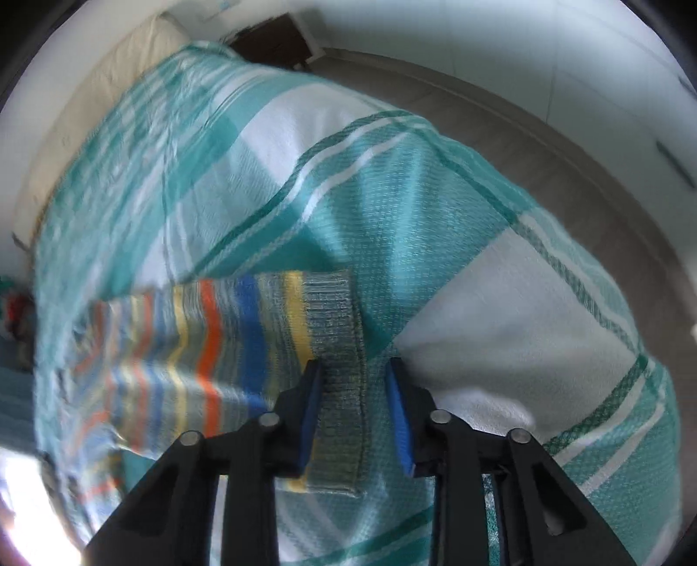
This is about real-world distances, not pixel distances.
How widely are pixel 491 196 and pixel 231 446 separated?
12.7cm

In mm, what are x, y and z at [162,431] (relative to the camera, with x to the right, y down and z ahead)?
(-110, 77, 114)

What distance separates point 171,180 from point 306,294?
224 millimetres

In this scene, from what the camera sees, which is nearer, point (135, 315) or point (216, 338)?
point (216, 338)

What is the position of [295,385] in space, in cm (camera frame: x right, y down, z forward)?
(-2.3, 3.5, 10.5)

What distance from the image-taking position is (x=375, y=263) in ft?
0.345

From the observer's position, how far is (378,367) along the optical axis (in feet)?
0.341

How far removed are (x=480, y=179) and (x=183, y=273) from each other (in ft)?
0.592

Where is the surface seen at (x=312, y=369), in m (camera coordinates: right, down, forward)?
(-0.015, 0.026, 0.098)

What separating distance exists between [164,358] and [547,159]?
0.925m

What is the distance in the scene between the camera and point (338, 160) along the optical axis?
12.0 centimetres

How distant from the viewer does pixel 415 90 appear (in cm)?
79.5

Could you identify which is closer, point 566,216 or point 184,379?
point 184,379

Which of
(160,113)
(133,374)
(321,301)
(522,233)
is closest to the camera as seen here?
(522,233)

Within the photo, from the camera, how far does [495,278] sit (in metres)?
0.084

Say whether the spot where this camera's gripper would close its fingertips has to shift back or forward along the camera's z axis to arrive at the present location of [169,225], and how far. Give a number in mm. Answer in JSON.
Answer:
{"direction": "forward", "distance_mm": 52}

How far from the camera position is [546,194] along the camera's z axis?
540mm

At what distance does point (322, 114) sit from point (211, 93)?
0.340 meters

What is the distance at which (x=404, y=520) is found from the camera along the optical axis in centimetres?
8.1

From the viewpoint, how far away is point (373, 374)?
0.101m

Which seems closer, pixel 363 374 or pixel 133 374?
pixel 363 374

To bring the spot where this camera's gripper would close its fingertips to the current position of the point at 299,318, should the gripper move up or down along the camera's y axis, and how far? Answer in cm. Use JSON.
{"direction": "up", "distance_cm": 2.9}

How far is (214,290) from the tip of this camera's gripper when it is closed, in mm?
85

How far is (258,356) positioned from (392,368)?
0.060m

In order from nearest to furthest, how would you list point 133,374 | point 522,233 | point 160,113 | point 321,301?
point 522,233
point 321,301
point 133,374
point 160,113

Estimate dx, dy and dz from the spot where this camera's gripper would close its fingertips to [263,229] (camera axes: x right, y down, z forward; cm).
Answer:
(-4.7, -7.3, 0.2)

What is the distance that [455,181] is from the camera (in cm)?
10.1
